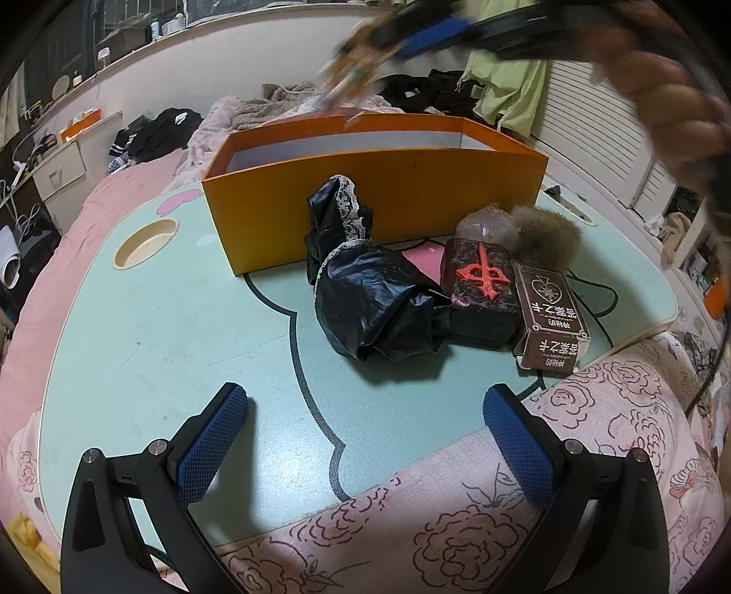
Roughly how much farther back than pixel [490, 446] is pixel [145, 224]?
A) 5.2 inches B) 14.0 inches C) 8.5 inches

A

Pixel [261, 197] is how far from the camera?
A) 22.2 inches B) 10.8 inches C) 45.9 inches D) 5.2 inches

D

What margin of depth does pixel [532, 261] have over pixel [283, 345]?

0.8 inches

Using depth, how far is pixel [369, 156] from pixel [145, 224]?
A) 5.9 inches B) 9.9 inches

B

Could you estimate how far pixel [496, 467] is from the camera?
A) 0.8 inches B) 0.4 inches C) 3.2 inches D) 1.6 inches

C

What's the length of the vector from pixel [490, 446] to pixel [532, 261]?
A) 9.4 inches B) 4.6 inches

B

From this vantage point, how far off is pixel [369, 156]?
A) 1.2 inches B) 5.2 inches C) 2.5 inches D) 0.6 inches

B

